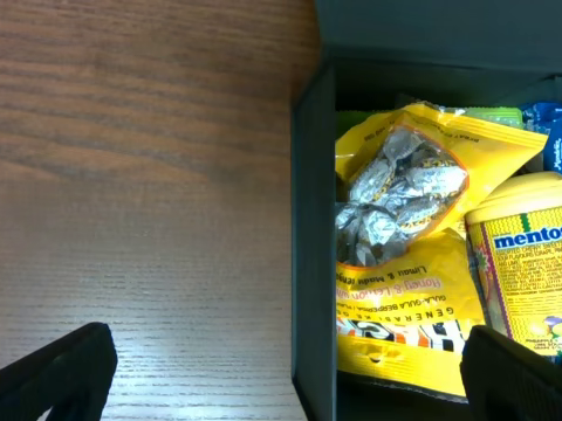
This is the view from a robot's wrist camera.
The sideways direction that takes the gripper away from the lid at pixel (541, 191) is left.
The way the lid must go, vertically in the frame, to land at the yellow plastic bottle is down.
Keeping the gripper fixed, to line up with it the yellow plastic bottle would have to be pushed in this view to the left.
